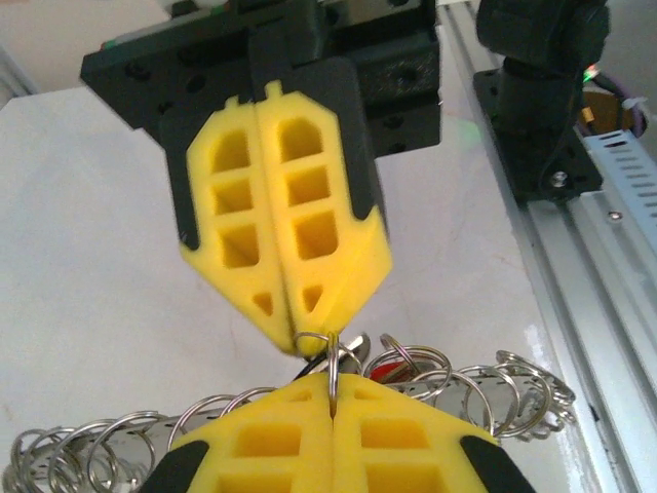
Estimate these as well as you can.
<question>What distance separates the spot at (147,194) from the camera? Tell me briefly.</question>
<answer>It's 43.7 centimeters away.</answer>
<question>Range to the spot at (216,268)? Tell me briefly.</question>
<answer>9.9 centimeters, roughly.</answer>
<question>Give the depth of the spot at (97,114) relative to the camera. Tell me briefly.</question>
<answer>Maybe 57.6 centimeters.</answer>
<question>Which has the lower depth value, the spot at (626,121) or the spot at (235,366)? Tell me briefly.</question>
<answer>The spot at (235,366) is nearer.</answer>
